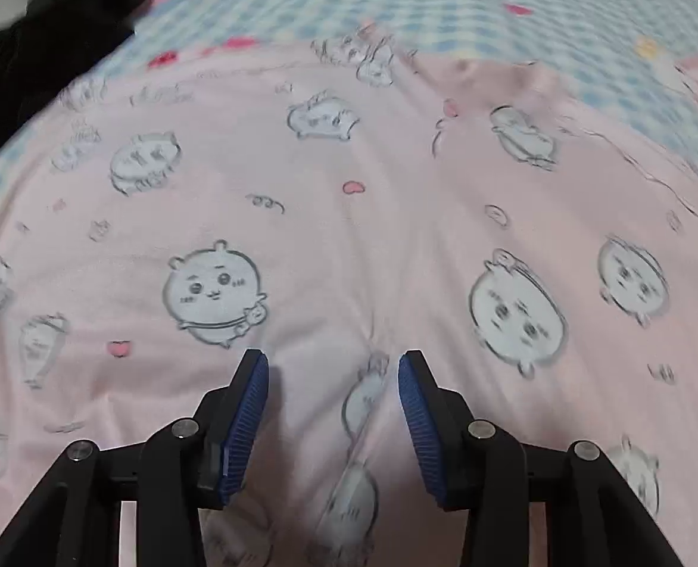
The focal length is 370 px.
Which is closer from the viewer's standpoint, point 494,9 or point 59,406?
point 59,406

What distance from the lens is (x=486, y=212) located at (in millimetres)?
141

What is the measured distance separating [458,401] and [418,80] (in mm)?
175

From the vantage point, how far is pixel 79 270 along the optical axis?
0.132 m

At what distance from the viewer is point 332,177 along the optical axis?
0.150 metres

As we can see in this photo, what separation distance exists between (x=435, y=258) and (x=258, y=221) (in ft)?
0.229

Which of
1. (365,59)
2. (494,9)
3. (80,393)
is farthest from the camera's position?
(494,9)

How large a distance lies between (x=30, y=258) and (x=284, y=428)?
16.0cm

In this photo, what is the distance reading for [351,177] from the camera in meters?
0.150

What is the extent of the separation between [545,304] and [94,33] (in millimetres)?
428

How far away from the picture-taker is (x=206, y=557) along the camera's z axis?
8.5 centimetres

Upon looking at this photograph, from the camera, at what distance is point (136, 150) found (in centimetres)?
16.4

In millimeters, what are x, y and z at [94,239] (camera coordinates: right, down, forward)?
(-117, -19, 139)

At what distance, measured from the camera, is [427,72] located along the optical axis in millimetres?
191

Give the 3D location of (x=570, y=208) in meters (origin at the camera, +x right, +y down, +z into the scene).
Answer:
(0.100, -0.032, 0.141)

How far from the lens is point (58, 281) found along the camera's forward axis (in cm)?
13.0

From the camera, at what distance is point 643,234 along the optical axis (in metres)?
0.134

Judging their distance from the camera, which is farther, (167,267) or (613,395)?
(167,267)

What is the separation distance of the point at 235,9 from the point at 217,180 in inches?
9.65

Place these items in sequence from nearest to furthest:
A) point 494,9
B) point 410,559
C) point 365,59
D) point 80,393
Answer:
1. point 410,559
2. point 80,393
3. point 365,59
4. point 494,9

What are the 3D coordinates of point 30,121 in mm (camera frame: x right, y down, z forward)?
(-263, -131, 194)

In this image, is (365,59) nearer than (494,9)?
Yes

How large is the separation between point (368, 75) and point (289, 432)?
0.189m
